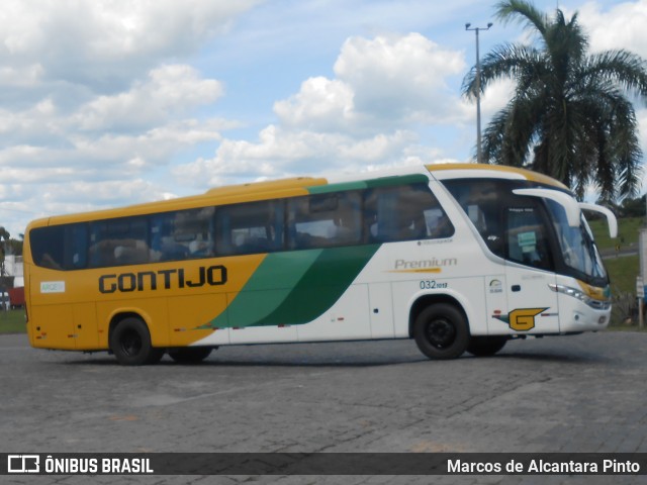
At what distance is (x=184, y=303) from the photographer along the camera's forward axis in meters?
19.4

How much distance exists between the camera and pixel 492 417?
415 inches

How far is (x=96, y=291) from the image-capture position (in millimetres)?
20562

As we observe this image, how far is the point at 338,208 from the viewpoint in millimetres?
17672

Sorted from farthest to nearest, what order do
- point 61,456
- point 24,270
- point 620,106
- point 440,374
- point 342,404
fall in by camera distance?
1. point 620,106
2. point 24,270
3. point 440,374
4. point 342,404
5. point 61,456

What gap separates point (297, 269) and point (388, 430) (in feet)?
27.2

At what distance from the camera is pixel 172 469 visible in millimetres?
8094

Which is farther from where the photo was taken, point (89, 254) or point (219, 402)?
point (89, 254)

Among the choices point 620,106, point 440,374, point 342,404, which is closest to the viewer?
point 342,404

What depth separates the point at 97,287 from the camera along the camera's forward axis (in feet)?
67.4

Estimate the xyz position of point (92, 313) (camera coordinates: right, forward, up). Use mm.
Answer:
(-4786, 20609, -1477)

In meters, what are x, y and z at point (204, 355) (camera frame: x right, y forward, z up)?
(-2.53, 21.17, -2.40)

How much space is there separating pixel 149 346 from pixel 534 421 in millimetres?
11059

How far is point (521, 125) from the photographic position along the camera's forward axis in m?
30.8

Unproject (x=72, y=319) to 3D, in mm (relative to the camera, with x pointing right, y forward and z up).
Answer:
(-5272, 20875, -1623)

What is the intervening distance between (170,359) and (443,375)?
1048cm

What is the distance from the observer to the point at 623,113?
30203mm

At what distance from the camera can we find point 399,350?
22.2m

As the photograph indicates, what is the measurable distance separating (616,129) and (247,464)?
2445cm

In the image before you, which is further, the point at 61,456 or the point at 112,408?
the point at 112,408

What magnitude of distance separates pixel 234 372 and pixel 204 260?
2524 mm

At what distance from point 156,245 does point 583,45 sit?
17.1 m
